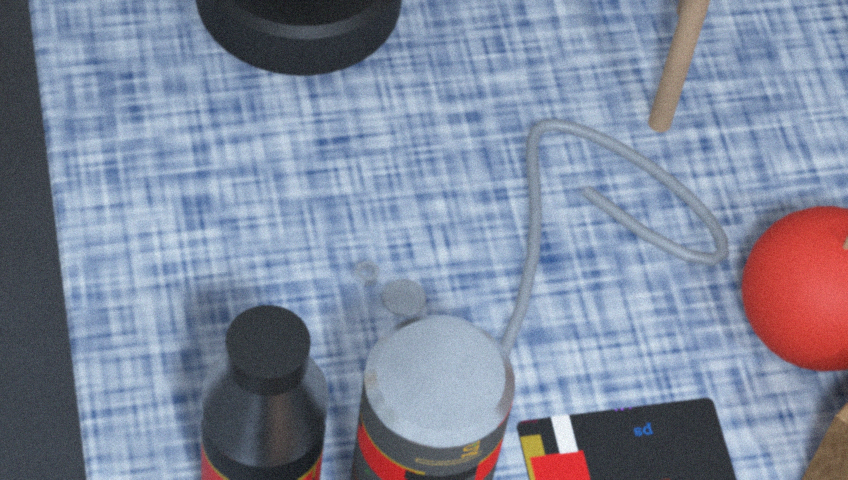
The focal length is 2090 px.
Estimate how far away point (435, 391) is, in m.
0.725
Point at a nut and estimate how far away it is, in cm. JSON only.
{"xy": [368, 267], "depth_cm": 90.6}
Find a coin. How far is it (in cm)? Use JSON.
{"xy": [404, 298], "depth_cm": 90.0}
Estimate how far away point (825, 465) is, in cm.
84.0
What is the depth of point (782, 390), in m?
0.894
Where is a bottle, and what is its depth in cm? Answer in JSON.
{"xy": [264, 402], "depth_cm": 74.4}
